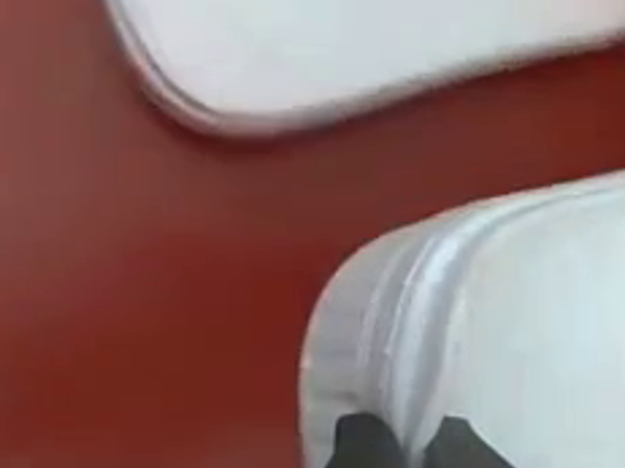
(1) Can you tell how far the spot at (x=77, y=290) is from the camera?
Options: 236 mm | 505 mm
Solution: 236 mm
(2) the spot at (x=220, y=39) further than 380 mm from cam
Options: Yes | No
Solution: No
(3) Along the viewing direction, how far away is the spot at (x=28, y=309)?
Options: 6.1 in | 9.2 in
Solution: 9.2 in
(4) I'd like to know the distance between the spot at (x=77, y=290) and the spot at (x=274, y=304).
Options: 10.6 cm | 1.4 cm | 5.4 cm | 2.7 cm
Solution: 5.4 cm
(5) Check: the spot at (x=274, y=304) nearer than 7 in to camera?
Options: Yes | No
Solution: No
